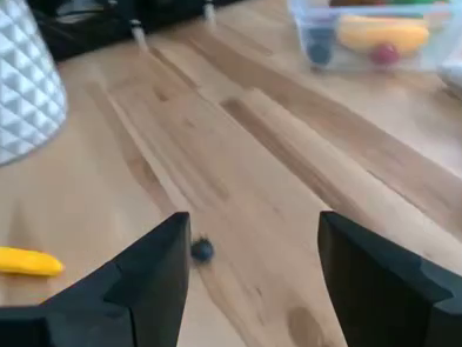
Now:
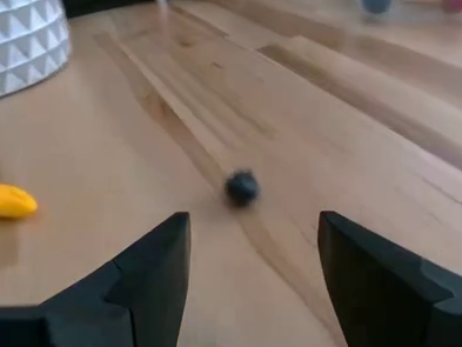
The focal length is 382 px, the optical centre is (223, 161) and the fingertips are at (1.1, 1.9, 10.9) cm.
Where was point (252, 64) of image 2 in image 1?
[217, 122]
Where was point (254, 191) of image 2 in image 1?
[211, 253]
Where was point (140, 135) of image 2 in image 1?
[130, 200]
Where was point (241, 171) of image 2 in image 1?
[201, 239]
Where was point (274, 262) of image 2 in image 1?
[226, 312]
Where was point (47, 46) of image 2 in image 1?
[49, 113]
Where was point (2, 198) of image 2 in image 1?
[37, 262]
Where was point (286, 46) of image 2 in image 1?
[245, 101]
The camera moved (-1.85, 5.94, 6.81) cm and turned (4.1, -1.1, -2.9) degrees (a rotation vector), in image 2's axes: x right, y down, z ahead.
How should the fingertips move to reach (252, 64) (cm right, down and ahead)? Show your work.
In image 1: (217, 122)
Lens distortion: small
Without the rotation = (217, 122) rotated by (-4.1, 1.1, 2.9) degrees = (226, 149)
Parallax in y = 149 - 64 = 85 px
Pixels from centre = 149 - 161 = -12 px
Depth = (focal length * move down - pixels from centre * move ahead) / parallax = (382 * 5.94 - (-12) * 6.81) / 85 = (2269.08 - (-81.72)) / 85 = 2350.8 / 85 = 27.7 cm
Right of the camera = (x - centre x) * depth / focal length = (252 - 223) * 27.7 / 382 = 2.1 cm
Down from the camera = (y - centre y) * depth / focal length = (64 - 161) * 27.7 / 382 = -7.0 cm
Offset = (right, down, depth) - fingertips = (2.1, -7.0, 27.7) - (1.1, 1.9, 10.9) = (1.0, -8.9, 16.8) cm
Between the fingers? no
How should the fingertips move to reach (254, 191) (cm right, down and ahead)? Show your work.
In image 1: (211, 253)
Lens distortion: small
Without the rotation = (211, 253) rotated by (-4.1, 1.1, 2.9) degrees = (213, 282)
Parallax in y = 282 - 191 = 91 px
Pixels from centre = 282 - 161 = 121 px
Depth = (focal length * move down - pixels from centre * move ahead) / parallax = (382 * 5.94 - 121 * 6.81) / 91 = (2269.08 - 824.01) / 91 = 1445.07 / 91 = 15.9 cm
Right of the camera = (x - centre x) * depth / focal length = (254 - 223) * 15.9 / 382 = 1.3 cm
Down from the camera = (y - centre y) * depth / focal length = (191 - 161) * 15.9 / 382 = 1.2 cm
Offset = (right, down, depth) - fingertips = (1.3, 1.2, 15.9) - (1.1, 1.9, 10.9) = (0.2, -0.7, 5.0) cm
Between the fingers? no
